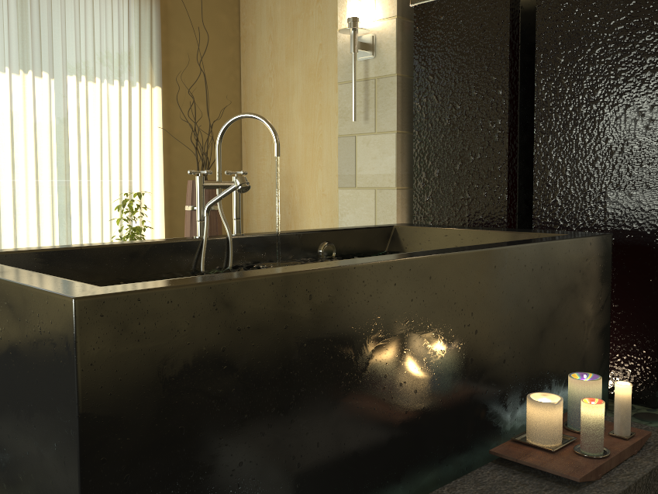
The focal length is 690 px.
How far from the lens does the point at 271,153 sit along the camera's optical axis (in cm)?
505

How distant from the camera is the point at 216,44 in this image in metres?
5.10

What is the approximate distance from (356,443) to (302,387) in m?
0.25

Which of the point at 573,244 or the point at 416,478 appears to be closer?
the point at 416,478

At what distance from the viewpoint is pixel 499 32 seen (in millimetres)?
3264

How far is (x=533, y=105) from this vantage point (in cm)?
347

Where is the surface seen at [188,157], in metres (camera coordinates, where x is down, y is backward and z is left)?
(-0.65, -5.00, 1.02)

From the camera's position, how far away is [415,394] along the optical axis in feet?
6.09

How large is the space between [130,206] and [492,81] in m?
2.14

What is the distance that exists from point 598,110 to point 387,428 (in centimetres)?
187

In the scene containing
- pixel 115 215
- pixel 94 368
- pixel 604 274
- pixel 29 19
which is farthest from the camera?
pixel 115 215

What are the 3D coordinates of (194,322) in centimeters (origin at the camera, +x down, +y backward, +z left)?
(15, -136, 26)

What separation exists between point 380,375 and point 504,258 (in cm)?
63

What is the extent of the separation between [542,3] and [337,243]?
1444 millimetres

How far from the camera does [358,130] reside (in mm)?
3956

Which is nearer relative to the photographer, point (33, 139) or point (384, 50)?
point (384, 50)

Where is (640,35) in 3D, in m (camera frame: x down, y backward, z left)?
(-0.87, -2.79, -1.28)

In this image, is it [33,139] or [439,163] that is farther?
[33,139]

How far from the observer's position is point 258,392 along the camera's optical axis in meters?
1.48

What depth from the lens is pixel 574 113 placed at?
302 centimetres

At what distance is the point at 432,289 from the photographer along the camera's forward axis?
6.17 ft

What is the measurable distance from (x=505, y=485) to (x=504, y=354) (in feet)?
1.75

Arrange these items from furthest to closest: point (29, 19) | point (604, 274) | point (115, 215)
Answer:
point (115, 215)
point (29, 19)
point (604, 274)
